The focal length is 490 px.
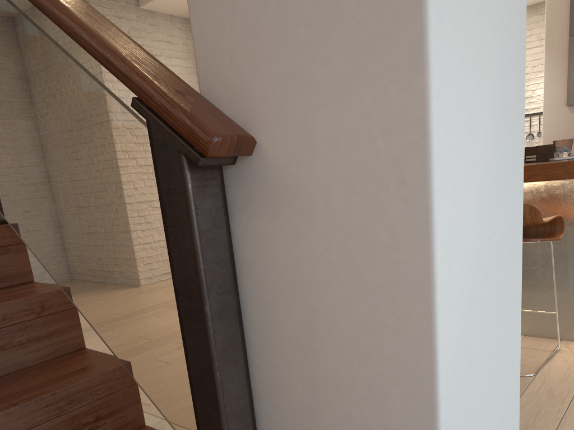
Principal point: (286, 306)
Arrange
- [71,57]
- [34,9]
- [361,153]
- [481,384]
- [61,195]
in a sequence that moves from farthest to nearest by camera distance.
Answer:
[34,9] > [61,195] > [71,57] > [481,384] > [361,153]

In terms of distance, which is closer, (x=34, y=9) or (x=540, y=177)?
(x=540, y=177)

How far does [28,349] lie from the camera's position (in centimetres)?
134

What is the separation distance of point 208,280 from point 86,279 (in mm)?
498

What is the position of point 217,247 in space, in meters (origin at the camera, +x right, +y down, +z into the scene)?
(-0.13, -0.11, 0.91)

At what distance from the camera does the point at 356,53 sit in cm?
69

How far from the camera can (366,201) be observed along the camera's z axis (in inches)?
29.2

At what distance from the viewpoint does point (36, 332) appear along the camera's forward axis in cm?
135

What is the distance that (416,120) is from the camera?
661 mm

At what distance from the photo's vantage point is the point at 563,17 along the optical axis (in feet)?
12.8

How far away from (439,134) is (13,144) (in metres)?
1.15

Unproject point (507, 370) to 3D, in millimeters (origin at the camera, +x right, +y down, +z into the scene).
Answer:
(459, 134, 1018)

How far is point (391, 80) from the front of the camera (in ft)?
2.19

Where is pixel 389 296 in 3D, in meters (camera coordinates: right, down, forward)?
(0.16, -0.01, 0.76)

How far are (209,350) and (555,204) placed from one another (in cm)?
219

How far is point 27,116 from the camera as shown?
121cm

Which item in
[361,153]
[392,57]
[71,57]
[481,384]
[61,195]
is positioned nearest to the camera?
[392,57]

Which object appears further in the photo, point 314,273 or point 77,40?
point 77,40

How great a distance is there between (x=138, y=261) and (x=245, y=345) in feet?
1.01

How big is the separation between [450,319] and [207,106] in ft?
1.80

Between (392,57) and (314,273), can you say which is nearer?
(392,57)

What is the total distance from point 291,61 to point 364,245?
31cm

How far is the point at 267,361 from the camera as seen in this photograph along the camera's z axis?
0.97m
